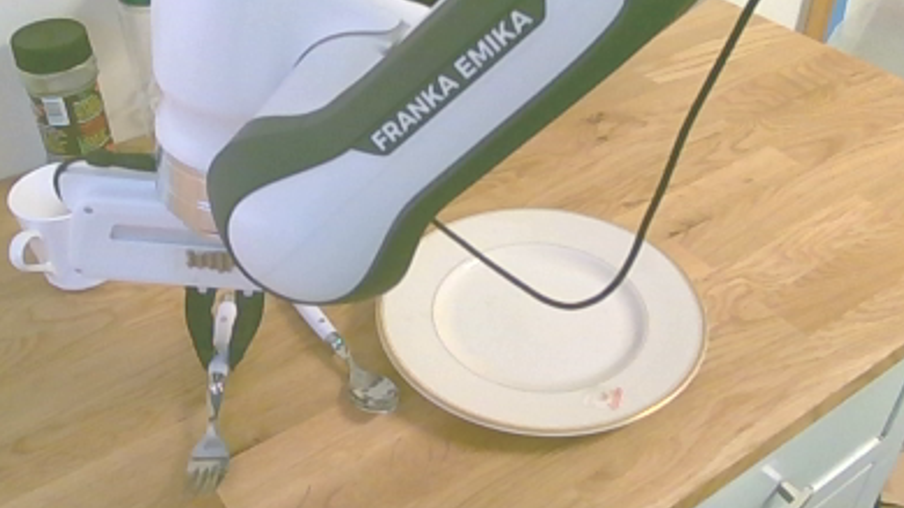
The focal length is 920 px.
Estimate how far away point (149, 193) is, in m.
0.55
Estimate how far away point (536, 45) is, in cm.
32.8
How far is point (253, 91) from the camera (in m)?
0.47
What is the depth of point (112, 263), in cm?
58.2
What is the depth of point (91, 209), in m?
0.55
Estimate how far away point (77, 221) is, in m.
0.56
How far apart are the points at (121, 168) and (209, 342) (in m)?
0.16
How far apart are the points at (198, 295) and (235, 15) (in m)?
0.24
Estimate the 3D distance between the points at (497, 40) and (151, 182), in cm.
29.9
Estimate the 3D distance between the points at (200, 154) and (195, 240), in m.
0.10
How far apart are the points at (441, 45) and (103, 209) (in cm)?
29.8
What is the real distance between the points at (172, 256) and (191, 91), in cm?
14.9
